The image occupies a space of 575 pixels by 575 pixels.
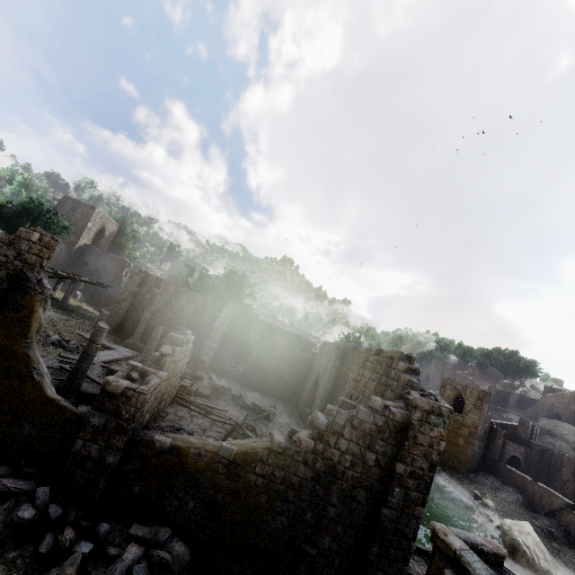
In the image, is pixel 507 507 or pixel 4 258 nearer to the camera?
pixel 4 258

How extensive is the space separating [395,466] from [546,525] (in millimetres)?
34800

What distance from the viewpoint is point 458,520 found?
28844mm

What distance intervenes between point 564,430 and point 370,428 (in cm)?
7644

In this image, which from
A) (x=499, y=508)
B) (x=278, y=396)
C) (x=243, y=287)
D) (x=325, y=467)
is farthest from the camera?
(x=243, y=287)

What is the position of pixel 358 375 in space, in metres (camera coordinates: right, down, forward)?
(3.97, 4.92, 15.98)

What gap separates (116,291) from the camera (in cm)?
3788

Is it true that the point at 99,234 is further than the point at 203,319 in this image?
Yes

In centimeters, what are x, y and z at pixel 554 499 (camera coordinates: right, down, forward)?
(2802, 2218, 3014)

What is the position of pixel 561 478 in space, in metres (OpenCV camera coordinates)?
(36.01, 25.05, 37.72)

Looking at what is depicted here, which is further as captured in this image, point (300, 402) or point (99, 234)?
point (99, 234)

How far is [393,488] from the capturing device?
9336 mm

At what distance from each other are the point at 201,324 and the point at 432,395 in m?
22.9

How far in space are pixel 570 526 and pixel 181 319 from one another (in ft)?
142

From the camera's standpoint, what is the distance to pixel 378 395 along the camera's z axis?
1302 cm

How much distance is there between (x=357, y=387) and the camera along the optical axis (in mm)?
15570

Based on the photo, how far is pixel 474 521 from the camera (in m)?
28.0

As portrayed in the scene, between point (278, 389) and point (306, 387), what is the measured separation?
12.4 feet

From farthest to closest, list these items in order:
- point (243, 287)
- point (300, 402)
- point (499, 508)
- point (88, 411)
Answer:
point (243, 287)
point (499, 508)
point (300, 402)
point (88, 411)

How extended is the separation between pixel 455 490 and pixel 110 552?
3993 centimetres

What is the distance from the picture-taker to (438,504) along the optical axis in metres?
31.0

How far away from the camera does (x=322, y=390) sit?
70.7ft

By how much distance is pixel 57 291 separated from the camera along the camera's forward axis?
28.7 meters
